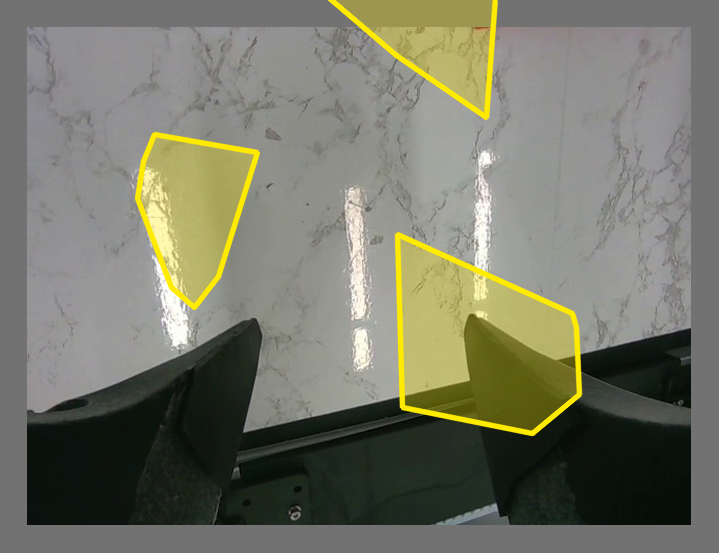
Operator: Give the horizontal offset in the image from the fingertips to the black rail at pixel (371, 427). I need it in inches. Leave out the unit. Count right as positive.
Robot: +0.3
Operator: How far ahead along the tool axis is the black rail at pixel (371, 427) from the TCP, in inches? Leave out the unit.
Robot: 1.7
